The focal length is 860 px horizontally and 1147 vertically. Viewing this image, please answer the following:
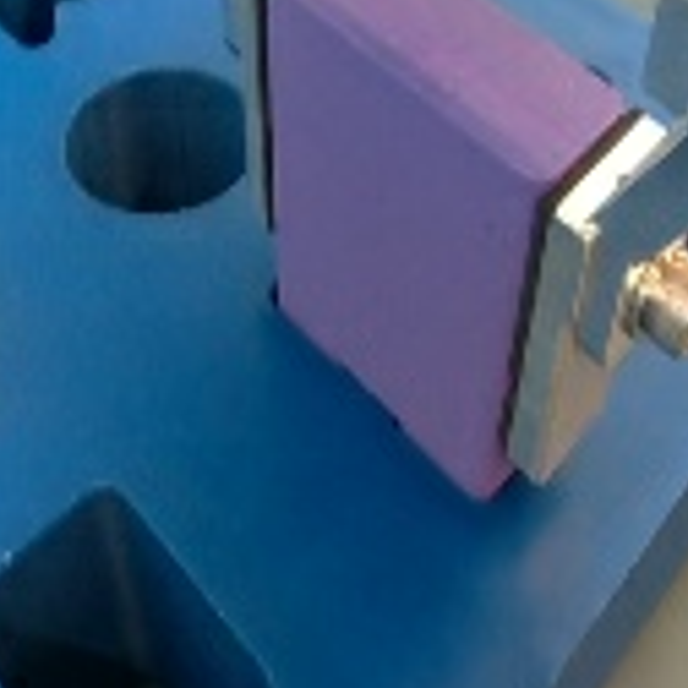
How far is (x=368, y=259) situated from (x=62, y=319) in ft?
0.210

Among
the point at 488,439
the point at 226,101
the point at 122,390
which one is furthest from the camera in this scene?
the point at 226,101

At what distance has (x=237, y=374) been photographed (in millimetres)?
159

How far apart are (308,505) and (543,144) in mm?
60

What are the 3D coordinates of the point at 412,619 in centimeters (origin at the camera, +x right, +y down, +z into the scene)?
(1.1, 3.2, 13.1)

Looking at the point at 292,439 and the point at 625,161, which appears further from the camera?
the point at 292,439

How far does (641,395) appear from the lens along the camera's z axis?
0.524ft

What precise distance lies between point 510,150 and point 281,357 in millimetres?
64

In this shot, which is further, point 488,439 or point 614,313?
point 488,439

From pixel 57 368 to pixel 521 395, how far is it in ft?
0.279

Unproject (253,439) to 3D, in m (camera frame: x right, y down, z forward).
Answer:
(-0.016, 0.013, 0.150)

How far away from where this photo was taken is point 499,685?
126 mm

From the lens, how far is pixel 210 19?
22.6 cm

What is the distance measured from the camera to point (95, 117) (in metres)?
0.208

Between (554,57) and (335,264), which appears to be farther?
(335,264)

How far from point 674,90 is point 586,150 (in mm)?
12

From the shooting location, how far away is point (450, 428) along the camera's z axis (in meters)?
0.140

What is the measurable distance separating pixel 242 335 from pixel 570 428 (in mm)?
65

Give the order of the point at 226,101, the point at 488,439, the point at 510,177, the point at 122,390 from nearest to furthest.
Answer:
the point at 510,177
the point at 488,439
the point at 122,390
the point at 226,101

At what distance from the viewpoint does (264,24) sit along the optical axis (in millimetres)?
137

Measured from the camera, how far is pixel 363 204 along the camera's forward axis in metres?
0.133

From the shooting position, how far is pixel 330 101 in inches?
5.12

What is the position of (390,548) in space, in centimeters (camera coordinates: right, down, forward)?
(0.8, 2.5, 13.9)
